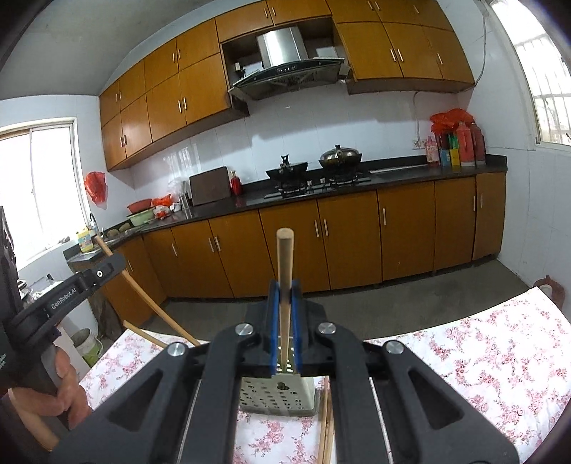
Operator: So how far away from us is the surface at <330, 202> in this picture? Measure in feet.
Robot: 4.3 feet
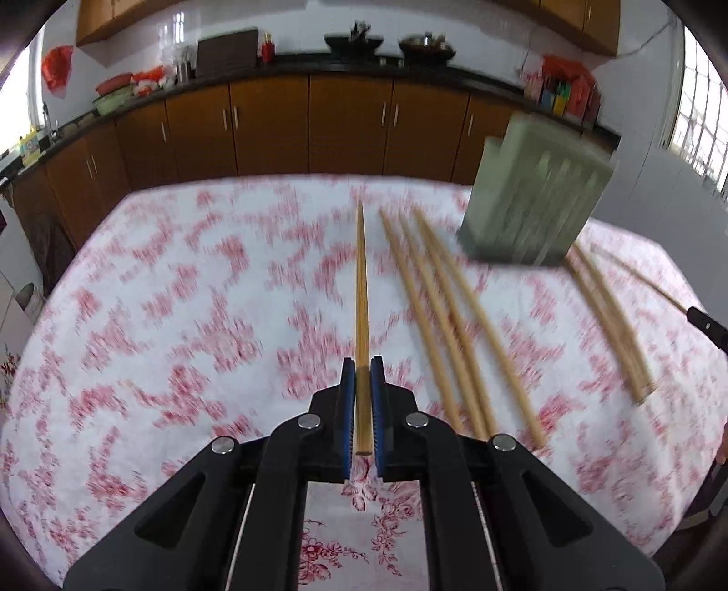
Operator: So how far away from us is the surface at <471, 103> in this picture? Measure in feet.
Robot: 3.5 feet
